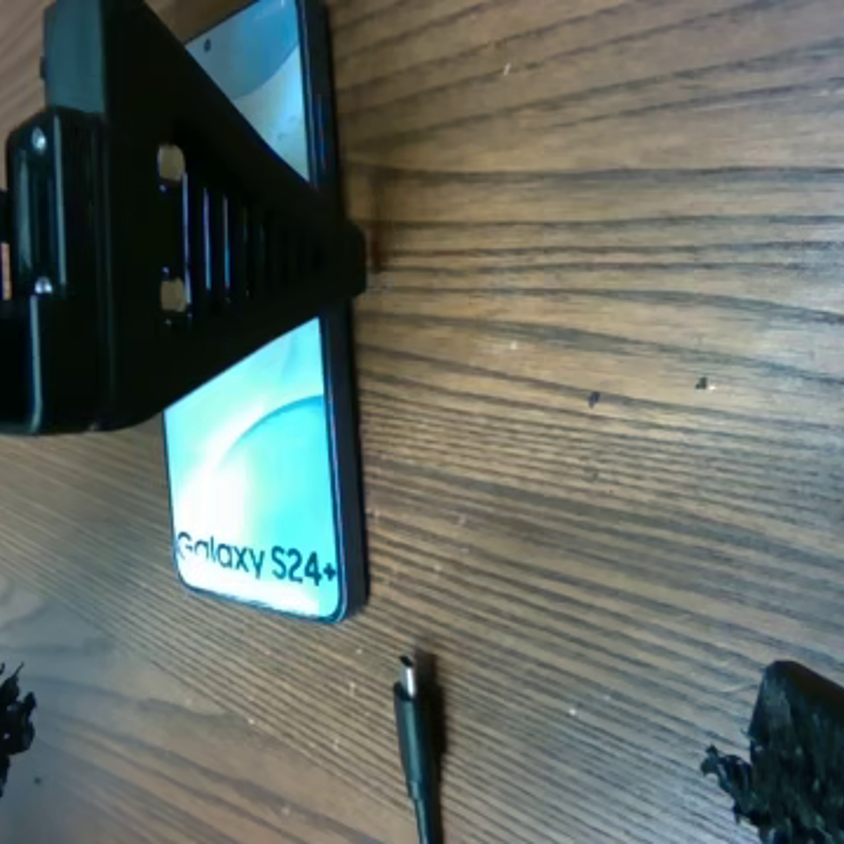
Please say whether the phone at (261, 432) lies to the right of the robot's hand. No
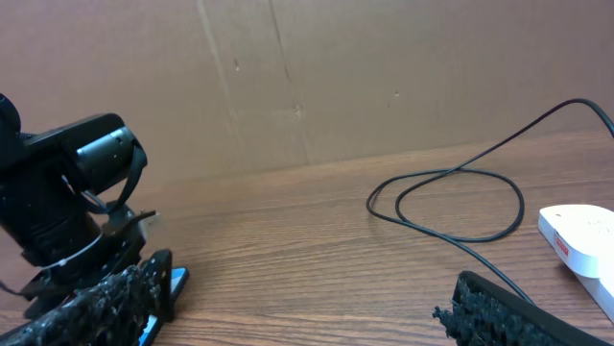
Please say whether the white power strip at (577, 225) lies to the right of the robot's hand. Yes
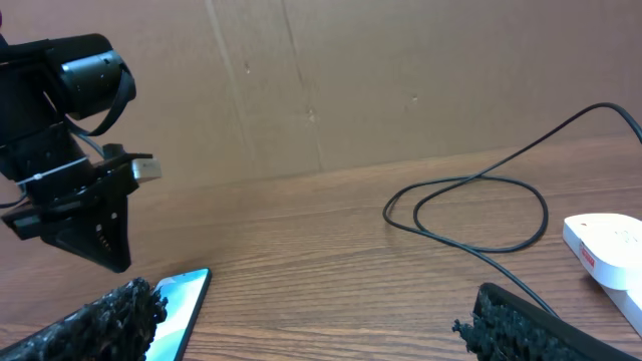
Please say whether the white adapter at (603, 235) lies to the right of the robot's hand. Yes
